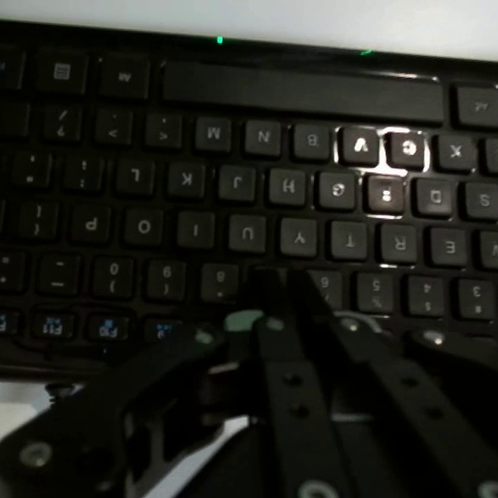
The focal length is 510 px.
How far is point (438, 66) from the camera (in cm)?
20.8
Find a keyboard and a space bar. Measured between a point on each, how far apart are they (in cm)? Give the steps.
Keyboard: pixel (27, 187), depth ≈ 18.5 cm
Space bar: pixel (390, 99), depth ≈ 19.9 cm
Offset in the image plane ≈ 14.3 cm
Depth offset = 19.9 - 18.5 = 1.4 cm
Straight-line distance = sqrt(offset in the image plane^2 + depth offset^2) = sqrt(14.3^2 + 1.4^2) = 14.4 cm
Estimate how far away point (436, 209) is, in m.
0.19
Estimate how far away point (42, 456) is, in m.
0.08
